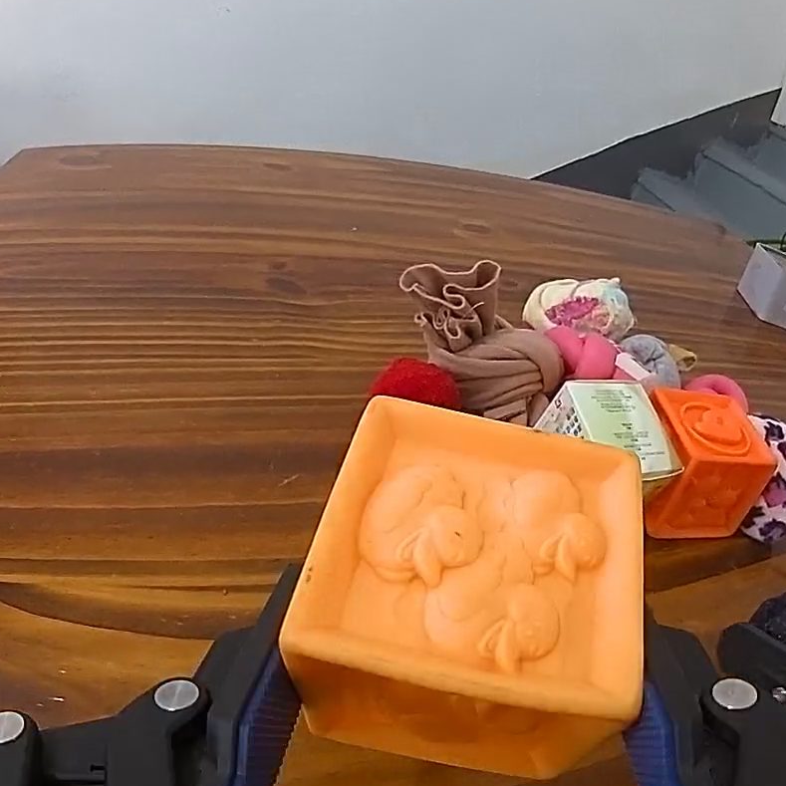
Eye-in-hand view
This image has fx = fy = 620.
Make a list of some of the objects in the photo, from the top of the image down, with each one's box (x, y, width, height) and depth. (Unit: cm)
- brown fabric scrunchie: [399, 260, 165, 165]; 29.0 cm
- pink fabric bundle: [545, 326, 103, 55]; 30.1 cm
- red yarn ball: [370, 358, 91, 51]; 27.2 cm
- white green box: [535, 381, 147, 112]; 25.8 cm

